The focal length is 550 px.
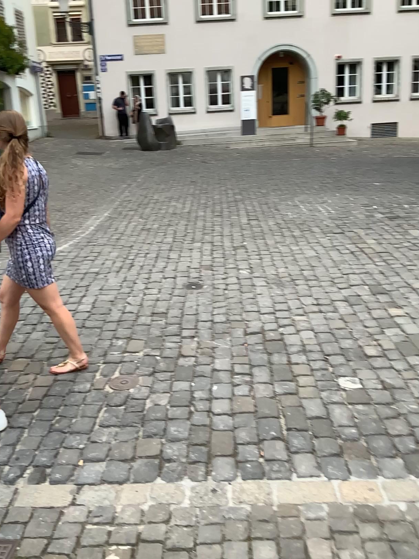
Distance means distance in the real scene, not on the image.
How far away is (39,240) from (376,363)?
7.38 ft

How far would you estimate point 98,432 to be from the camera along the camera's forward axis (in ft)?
9.55

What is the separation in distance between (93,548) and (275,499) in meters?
0.79

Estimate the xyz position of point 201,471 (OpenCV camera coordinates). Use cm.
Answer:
(-4, 90, 260)

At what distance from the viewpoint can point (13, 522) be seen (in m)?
2.30

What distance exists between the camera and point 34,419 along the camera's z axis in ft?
9.95

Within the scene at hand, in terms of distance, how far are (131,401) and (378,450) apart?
1.37m

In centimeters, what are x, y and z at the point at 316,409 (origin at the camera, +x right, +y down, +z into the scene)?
(59, 72, 307)

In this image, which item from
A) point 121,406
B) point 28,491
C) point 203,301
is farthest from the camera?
point 203,301

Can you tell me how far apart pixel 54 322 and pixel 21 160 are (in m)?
1.03

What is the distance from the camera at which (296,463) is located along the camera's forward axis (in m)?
2.64

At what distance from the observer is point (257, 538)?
2.21 metres

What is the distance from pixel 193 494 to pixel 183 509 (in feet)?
0.34

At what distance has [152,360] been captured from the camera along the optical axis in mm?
3674

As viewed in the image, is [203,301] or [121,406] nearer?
[121,406]

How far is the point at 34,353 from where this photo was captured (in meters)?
3.84

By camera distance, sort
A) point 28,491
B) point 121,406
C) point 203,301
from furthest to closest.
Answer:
1. point 203,301
2. point 121,406
3. point 28,491

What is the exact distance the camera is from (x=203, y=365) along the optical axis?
11.8 ft

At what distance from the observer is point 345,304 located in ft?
14.7

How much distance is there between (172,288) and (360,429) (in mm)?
2470

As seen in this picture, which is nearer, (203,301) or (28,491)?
(28,491)

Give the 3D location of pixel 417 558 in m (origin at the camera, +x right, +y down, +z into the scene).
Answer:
(0.78, 1.05, 2.10)
